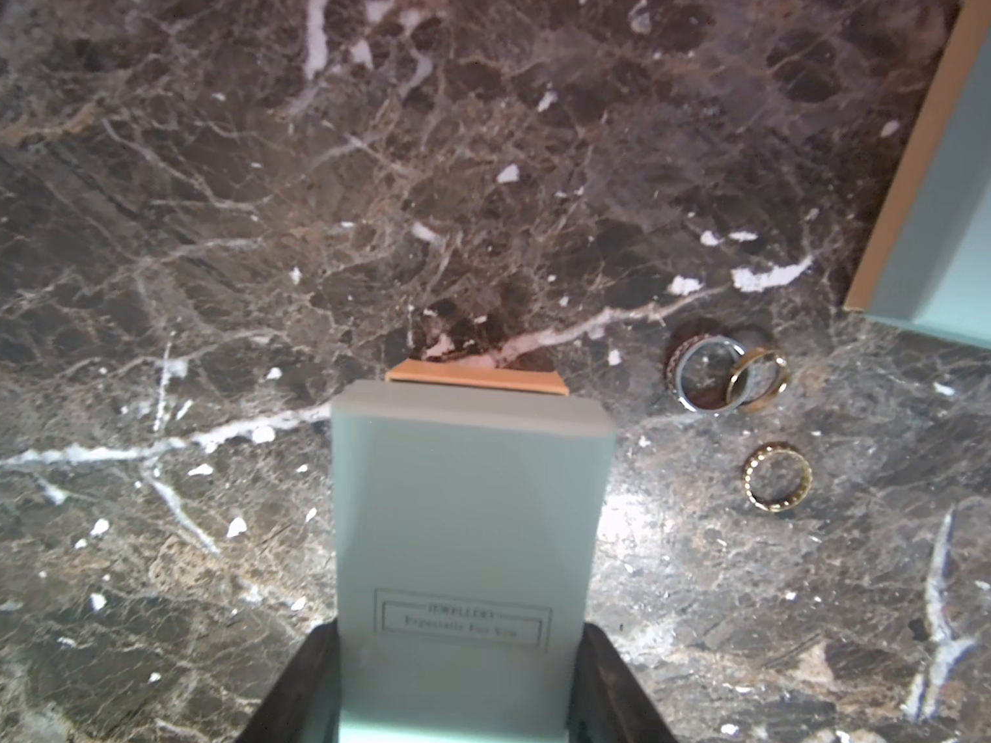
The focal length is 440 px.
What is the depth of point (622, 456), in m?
0.141
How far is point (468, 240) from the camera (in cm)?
13.2
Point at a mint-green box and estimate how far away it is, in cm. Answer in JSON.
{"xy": [468, 518], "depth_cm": 8.1}
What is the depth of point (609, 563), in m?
0.149
